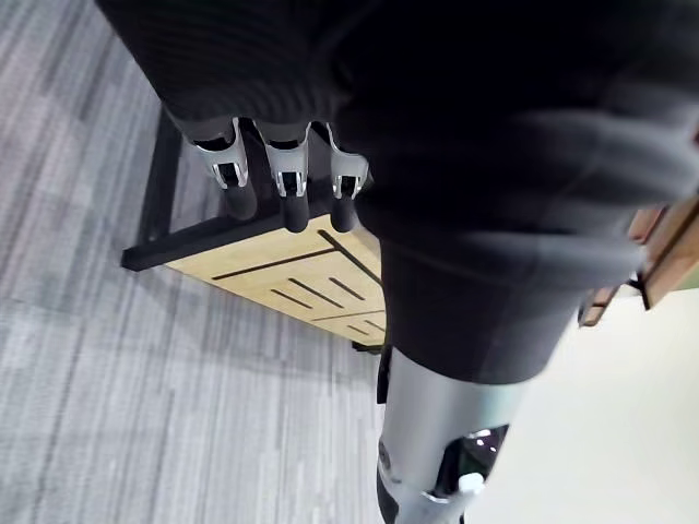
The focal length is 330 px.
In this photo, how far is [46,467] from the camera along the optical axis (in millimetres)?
515

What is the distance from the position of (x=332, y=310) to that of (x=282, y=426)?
0.377 m

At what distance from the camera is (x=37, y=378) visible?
1.738ft

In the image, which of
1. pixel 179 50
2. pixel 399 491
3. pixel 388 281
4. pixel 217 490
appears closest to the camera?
pixel 179 50

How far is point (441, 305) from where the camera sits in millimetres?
79

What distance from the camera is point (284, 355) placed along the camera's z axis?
107.0 cm

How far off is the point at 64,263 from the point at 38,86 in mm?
333

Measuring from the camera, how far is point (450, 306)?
0.257 ft

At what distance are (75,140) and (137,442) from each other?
0.602m

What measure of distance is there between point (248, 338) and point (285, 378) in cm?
19.9

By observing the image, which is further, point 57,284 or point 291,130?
point 57,284

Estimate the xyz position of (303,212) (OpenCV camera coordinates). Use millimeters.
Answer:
(-33, -37, 197)

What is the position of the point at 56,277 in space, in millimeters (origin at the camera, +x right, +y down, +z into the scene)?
(-527, 6, 579)

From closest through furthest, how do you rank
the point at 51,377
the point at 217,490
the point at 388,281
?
the point at 388,281, the point at 51,377, the point at 217,490

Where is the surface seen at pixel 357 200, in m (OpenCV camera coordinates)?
(0.000, -0.018, 0.082)

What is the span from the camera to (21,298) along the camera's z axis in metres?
0.531

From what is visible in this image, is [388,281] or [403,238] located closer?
[403,238]

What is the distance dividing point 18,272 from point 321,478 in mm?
1009

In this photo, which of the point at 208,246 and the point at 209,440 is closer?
the point at 208,246

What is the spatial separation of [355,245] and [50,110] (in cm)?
62.3

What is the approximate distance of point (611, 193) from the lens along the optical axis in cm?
5.5

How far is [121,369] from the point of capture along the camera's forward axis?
647 millimetres

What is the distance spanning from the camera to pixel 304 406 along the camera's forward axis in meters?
1.109
